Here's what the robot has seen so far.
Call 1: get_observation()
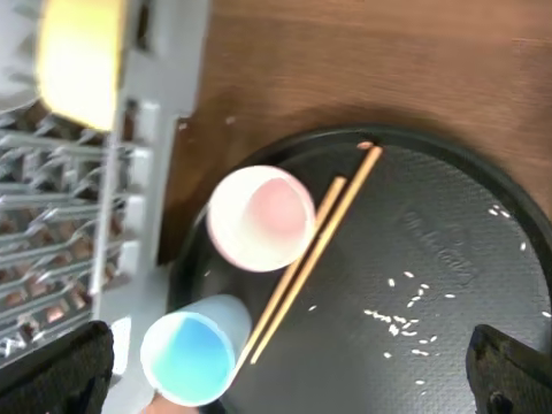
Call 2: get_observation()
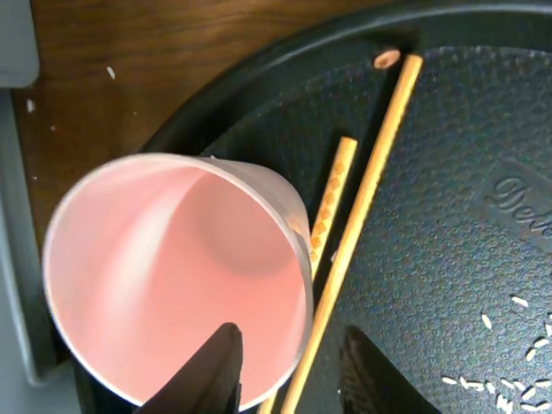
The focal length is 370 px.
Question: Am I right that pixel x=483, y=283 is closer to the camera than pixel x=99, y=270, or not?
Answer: no

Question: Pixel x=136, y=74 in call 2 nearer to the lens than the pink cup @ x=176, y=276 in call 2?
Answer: no

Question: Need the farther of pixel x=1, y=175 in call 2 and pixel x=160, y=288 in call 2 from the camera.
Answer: That's pixel x=1, y=175 in call 2.

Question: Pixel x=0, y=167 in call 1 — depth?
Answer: The camera is 41.3 centimetres from pixel x=0, y=167 in call 1.

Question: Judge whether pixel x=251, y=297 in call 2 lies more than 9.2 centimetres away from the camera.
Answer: yes

